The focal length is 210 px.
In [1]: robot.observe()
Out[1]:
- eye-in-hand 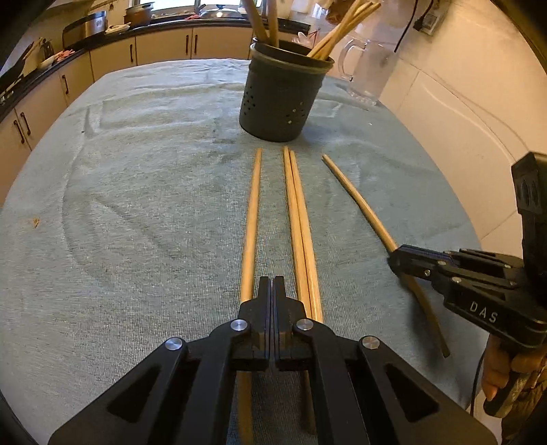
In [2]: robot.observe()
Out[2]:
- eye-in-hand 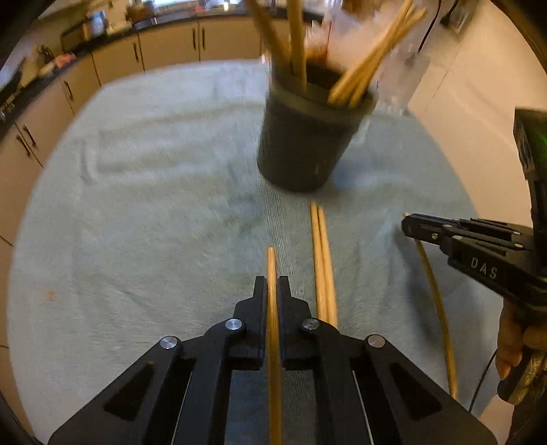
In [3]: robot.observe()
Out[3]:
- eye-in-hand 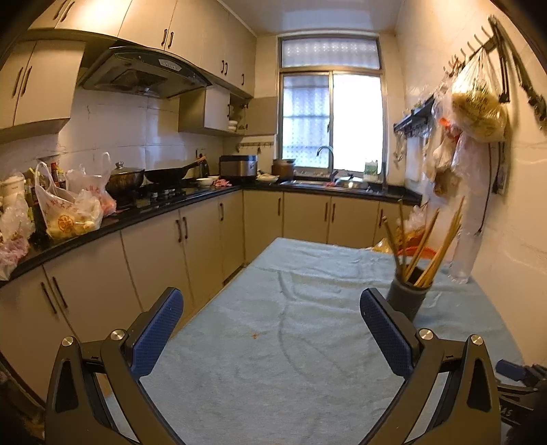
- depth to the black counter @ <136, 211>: 32.2 inches
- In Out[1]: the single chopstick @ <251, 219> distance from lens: 5.9 inches
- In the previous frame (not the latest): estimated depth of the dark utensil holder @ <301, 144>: 6.0 inches
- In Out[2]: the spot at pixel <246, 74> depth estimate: 12.0 inches
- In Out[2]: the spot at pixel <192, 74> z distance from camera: 11.5 inches
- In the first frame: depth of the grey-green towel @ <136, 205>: 5.4 inches
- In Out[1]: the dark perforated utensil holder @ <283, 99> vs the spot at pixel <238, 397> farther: the dark perforated utensil holder @ <283, 99>
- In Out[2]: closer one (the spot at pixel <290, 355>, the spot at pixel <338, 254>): the spot at pixel <290, 355>
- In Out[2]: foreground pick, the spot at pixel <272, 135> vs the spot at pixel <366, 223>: the spot at pixel <272, 135>
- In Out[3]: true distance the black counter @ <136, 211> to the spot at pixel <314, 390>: 37.5 inches
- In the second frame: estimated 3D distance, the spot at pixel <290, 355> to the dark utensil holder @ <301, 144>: 5.6 inches
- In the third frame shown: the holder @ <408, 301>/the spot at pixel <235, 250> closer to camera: the holder @ <408, 301>
